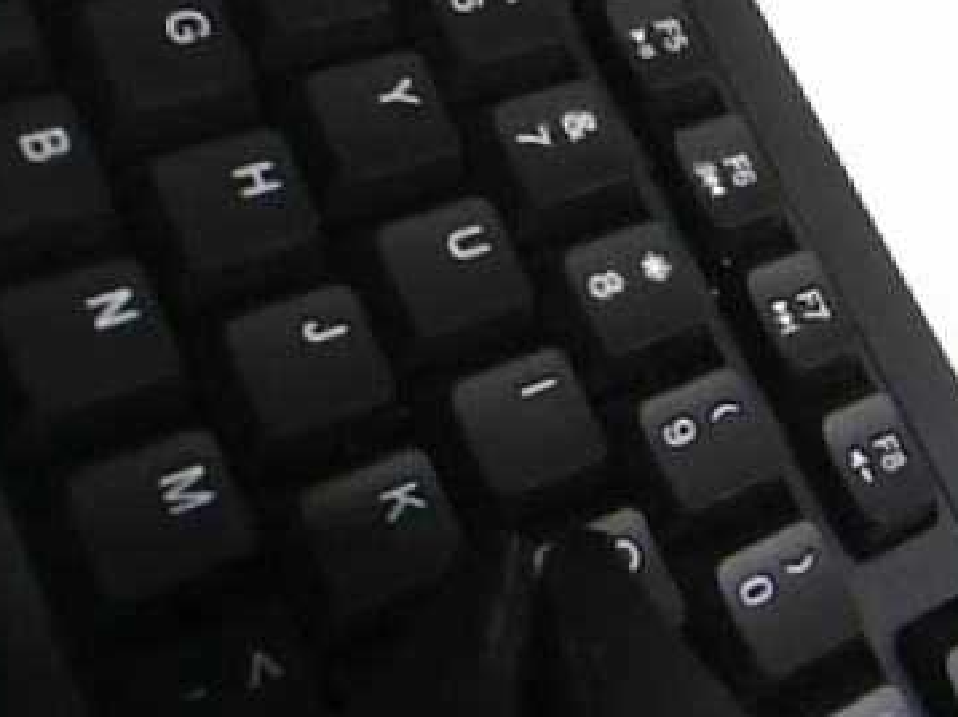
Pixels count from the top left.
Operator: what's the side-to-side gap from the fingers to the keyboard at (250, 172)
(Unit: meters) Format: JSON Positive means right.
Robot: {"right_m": -0.030}
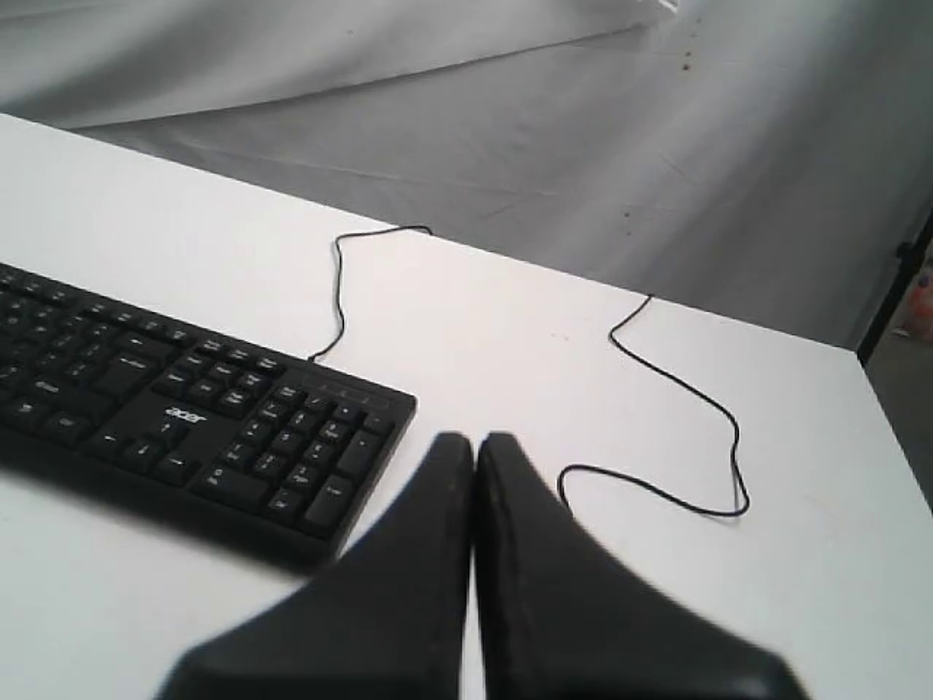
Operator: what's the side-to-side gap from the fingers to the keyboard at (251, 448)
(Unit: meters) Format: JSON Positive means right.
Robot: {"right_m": -0.114}
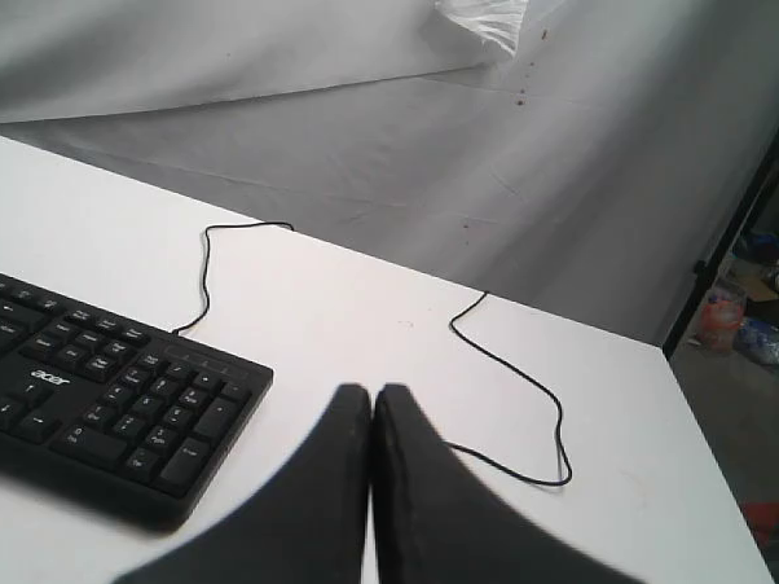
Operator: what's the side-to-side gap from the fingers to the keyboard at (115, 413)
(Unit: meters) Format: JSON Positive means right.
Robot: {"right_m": -0.139}
